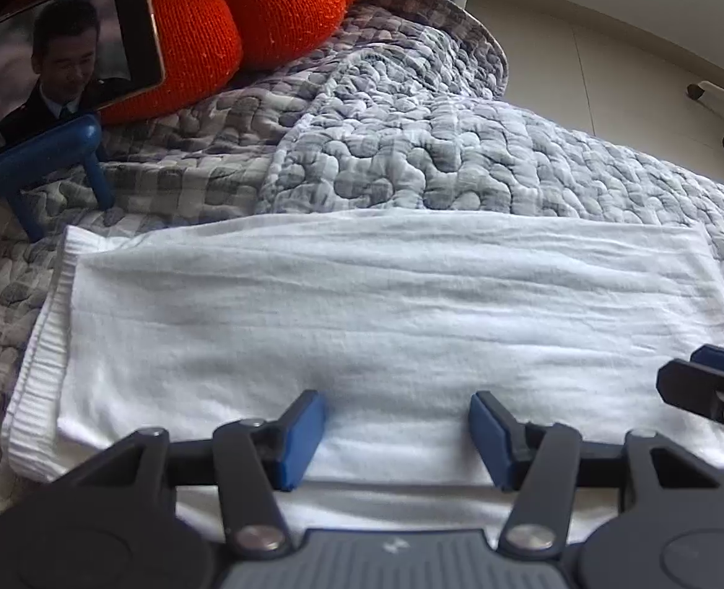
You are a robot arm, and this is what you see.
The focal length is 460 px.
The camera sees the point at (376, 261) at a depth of 19.4 centimetres.
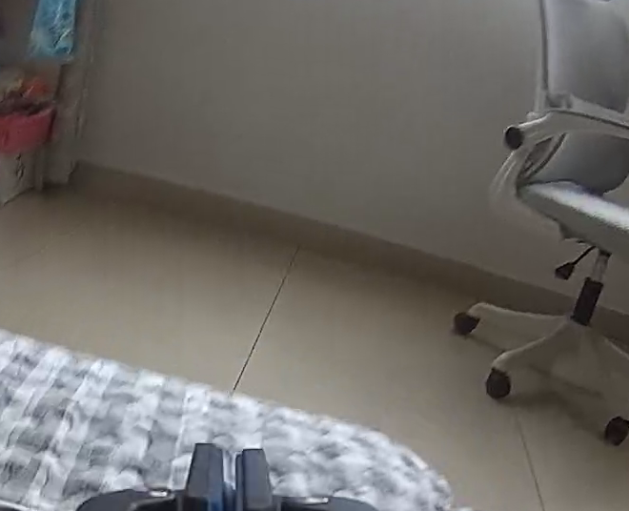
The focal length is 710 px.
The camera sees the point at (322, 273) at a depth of 204.6 centimetres.
